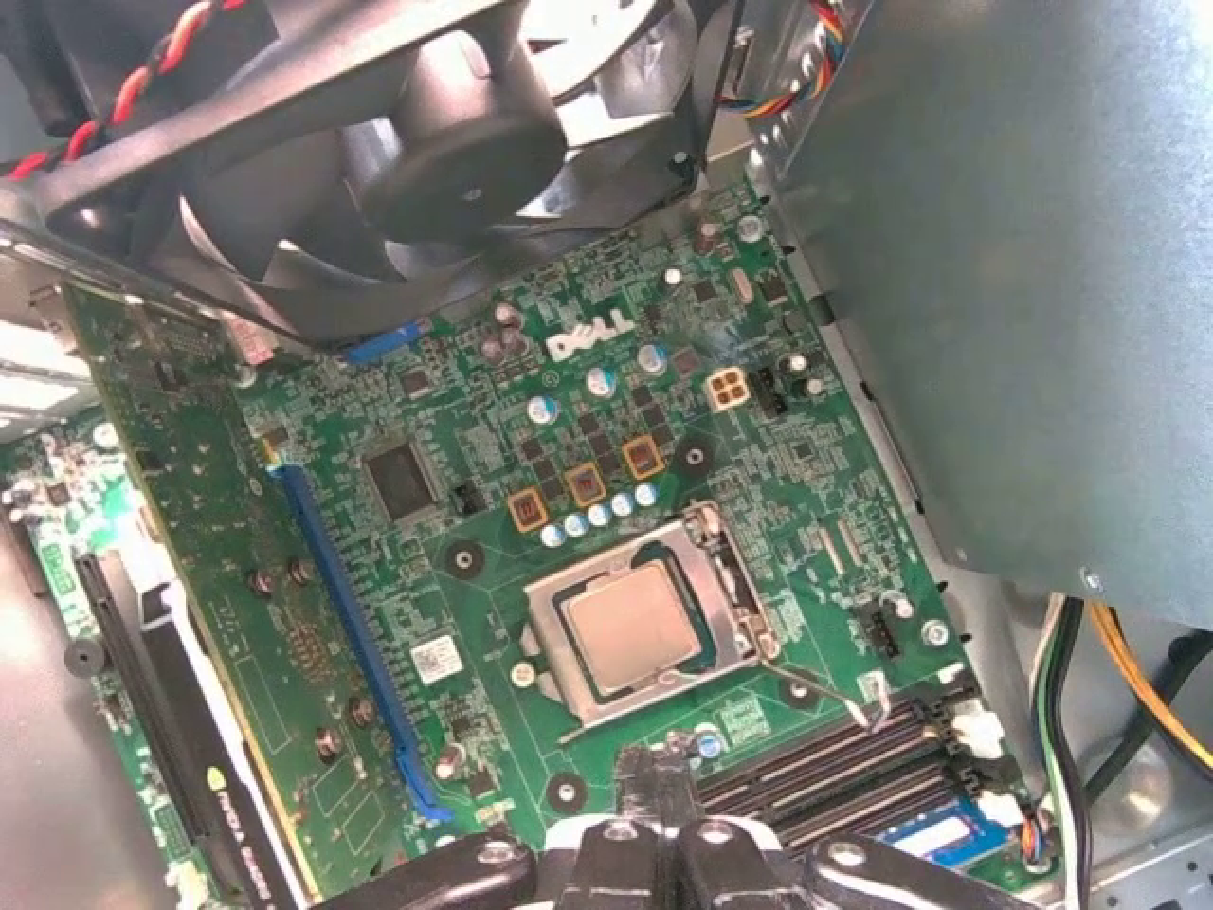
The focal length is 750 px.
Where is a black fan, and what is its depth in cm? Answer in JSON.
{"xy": [402, 152], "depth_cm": 11.2}
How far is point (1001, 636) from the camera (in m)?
0.231
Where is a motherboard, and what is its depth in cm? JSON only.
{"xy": [575, 520], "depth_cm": 21.7}
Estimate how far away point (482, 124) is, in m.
0.113
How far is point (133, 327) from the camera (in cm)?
17.5
